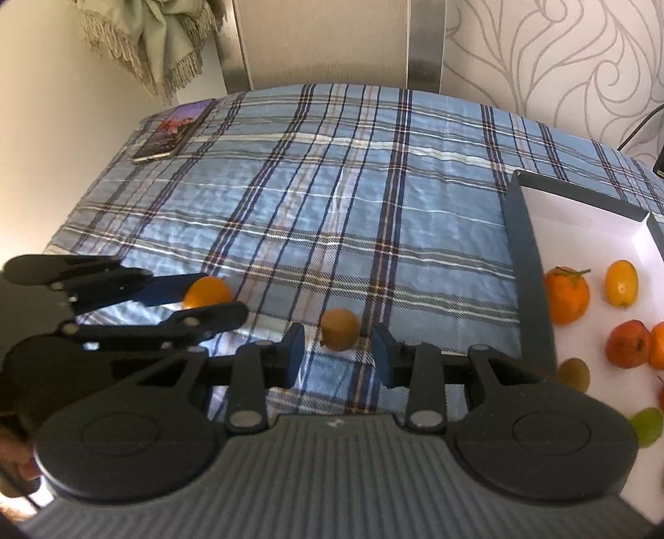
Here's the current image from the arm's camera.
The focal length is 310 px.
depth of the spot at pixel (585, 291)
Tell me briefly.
Roughly 14.5 cm from the viewpoint.
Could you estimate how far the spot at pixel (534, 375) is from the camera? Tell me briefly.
Roughly 6.5 cm.
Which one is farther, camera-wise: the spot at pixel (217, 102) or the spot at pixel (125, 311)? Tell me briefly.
The spot at pixel (217, 102) is the more distant one.
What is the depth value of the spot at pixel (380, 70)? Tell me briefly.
The spot at pixel (380, 70) sits about 41.8 cm away.
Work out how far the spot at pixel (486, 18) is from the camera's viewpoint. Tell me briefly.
About 33.1 cm.
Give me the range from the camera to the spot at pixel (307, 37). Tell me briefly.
Close to 40.1 cm.
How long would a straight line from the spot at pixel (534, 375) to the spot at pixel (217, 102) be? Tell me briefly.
About 51.0 cm.
